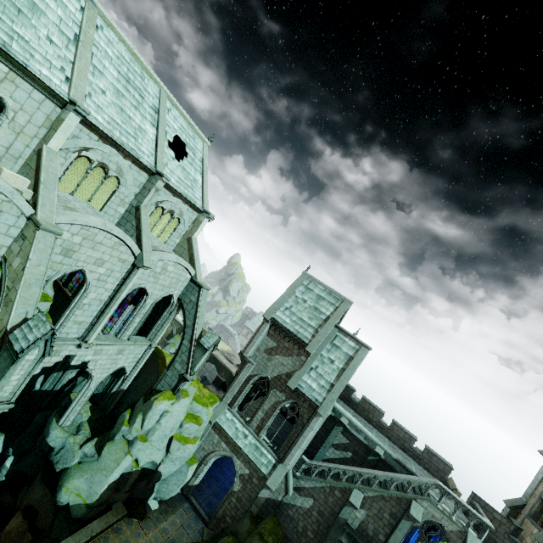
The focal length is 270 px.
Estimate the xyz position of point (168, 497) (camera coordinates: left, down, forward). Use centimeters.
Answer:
(778, 1707, 2050)

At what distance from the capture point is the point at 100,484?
17.4 m

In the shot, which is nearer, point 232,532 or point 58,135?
point 58,135

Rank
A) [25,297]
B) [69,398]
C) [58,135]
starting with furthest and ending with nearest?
[69,398] > [58,135] > [25,297]

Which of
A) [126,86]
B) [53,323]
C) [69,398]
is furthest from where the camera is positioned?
[53,323]

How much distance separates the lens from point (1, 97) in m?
11.5

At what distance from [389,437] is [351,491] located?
7215 mm

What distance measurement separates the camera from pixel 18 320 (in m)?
10.6

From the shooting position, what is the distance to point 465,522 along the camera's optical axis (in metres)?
18.6

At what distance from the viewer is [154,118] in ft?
63.8

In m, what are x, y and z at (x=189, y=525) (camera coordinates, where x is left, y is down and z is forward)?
(6.26, 19.42, 20.75)

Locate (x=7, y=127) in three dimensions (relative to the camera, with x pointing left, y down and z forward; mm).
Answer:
(11780, -6410, 12102)

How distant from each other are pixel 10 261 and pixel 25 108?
23.0 feet

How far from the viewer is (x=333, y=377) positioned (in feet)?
74.2

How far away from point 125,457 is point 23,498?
33.4 ft

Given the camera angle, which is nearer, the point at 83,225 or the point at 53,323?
the point at 83,225

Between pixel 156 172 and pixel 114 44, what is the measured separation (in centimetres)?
769

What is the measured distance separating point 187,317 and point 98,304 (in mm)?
6415

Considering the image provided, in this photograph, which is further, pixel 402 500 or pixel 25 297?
pixel 402 500

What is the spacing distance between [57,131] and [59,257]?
6.01 m

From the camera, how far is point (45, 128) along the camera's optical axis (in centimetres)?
1309

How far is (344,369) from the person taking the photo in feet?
75.2

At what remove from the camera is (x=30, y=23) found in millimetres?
12141
